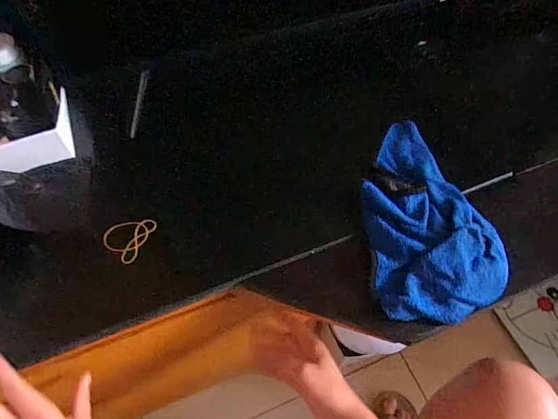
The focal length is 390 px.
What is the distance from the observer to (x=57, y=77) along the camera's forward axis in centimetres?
49.5

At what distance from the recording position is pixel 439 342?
0.941m

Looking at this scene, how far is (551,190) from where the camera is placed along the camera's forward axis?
3.099 ft

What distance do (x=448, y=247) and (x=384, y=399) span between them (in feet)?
1.908

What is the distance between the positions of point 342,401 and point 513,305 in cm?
74.0

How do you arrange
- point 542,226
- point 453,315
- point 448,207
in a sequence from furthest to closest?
1. point 542,226
2. point 448,207
3. point 453,315

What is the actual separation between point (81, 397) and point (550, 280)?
3.452 ft

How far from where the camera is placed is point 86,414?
0.413 meters

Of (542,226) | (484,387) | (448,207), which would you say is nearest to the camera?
(448,207)

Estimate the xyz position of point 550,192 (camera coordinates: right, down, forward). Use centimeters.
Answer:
(65.9, -4.2, 94.6)

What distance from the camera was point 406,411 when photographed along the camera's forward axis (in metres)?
0.848

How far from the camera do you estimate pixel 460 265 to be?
41.4cm

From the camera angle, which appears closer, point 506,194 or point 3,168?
point 3,168

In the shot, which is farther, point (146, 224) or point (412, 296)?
point (146, 224)

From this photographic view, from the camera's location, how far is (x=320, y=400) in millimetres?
421

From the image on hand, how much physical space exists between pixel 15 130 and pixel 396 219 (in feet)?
1.551

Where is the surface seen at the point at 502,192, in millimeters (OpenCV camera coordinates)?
(598, -44, 1042)

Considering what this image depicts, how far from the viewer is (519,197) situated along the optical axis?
1002 millimetres

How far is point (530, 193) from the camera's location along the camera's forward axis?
98.2cm

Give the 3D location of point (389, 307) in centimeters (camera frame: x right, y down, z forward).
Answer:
(11.4, 10.2, 40.4)

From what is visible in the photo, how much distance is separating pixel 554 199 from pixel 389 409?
2.074 feet

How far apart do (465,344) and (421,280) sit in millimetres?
639
